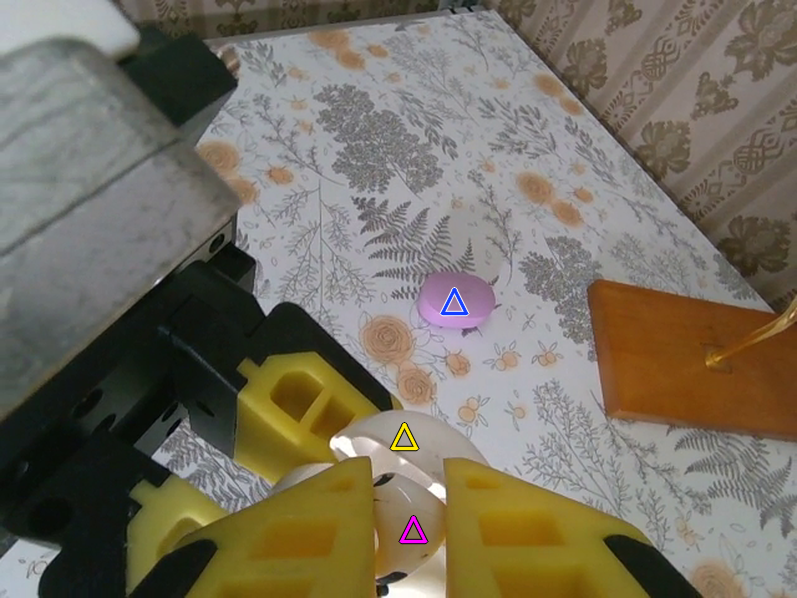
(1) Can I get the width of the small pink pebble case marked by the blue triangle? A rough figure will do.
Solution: Maybe 60 millimetres.
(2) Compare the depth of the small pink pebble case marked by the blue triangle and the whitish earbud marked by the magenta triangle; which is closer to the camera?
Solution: I'd say the whitish earbud.
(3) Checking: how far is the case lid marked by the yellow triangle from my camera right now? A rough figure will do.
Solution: Around 99 millimetres.
